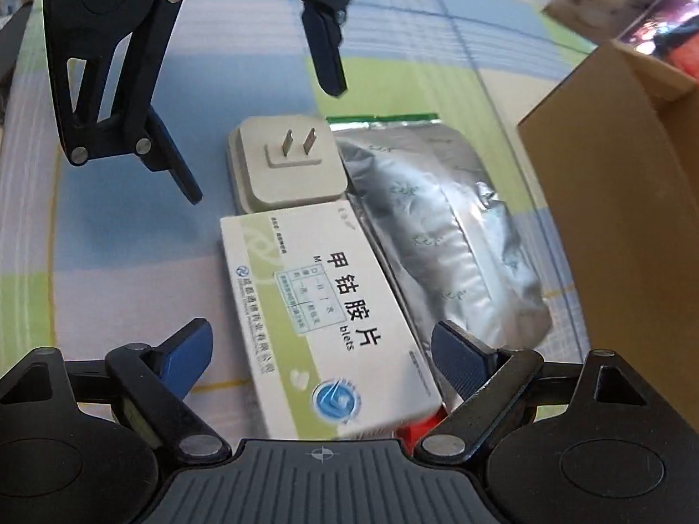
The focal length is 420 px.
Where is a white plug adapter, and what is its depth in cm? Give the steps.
Pixel: (287, 170)
Edges: (228, 168), (338, 152)
Apparent size = √((338 − 228)² + (168 − 152)²) = 111 px
True size ≈ 5.6 cm
Distance from the camera = focal length × true size / apparent size = 420 × 5.6 / 111 = 21.2 cm
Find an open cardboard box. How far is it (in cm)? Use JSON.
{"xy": [656, 204], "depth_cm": 20.1}
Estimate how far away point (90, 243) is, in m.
0.184
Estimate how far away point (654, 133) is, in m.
0.195
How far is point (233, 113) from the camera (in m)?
0.235
